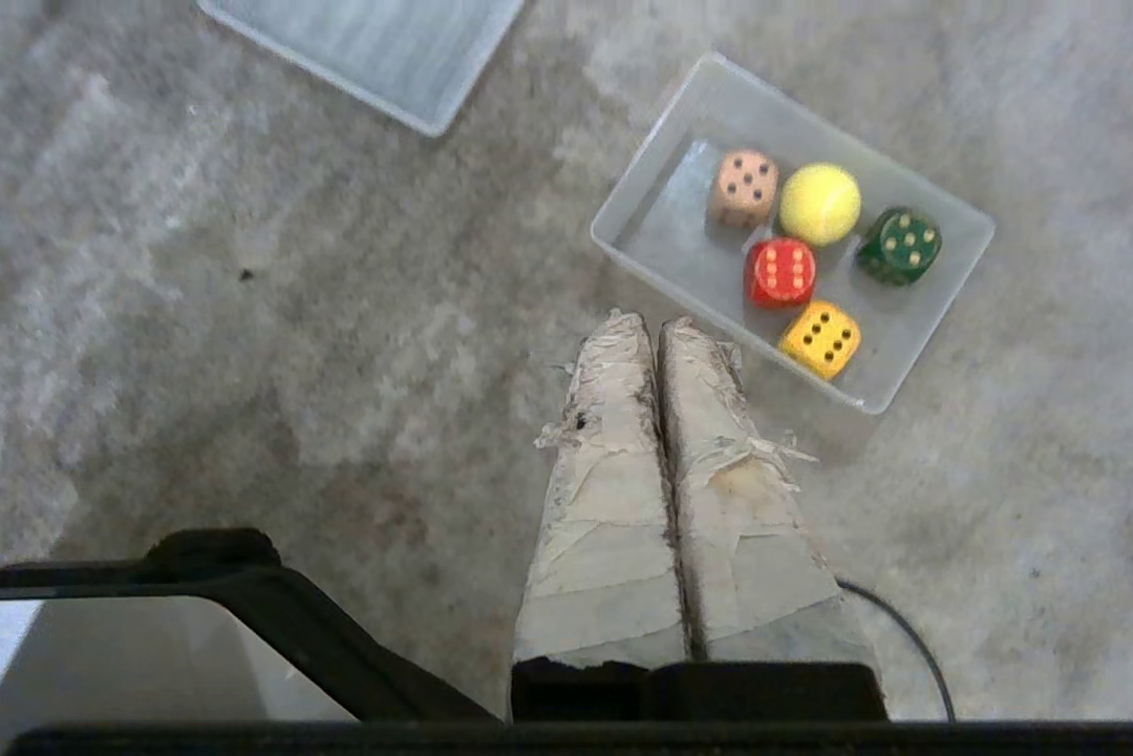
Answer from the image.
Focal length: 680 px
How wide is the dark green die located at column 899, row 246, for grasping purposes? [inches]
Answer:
2.2 inches
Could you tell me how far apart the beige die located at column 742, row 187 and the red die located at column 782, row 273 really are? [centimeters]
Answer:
Approximately 7.6 centimeters.
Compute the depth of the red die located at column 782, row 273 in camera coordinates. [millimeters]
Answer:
529 millimeters, roughly.
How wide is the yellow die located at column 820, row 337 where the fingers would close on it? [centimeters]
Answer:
Probably around 5.3 centimeters.
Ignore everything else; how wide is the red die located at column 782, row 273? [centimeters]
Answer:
It measures about 5.5 centimeters.
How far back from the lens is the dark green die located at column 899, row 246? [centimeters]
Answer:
Close to 52.3 centimeters.
